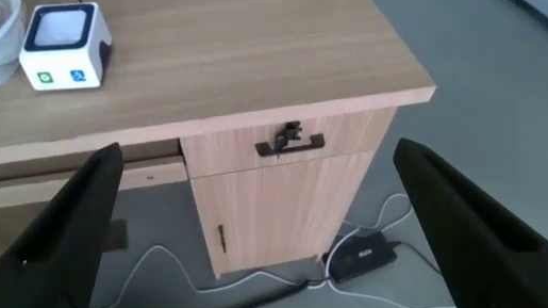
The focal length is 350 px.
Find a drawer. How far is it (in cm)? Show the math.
Location: (220, 154)
Endpoints: (185, 158), (387, 127)
Span in pixels = sqrt((387 - 185)^2 + (158 - 127)^2) = 204 px
Physical span: about 32.6 cm
Distance from the camera = focal length * physical span / span in pixels = 350 * 32.6 / 204 = 55.9 cm
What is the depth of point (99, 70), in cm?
49.4
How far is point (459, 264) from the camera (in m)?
0.090
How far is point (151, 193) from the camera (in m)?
1.202
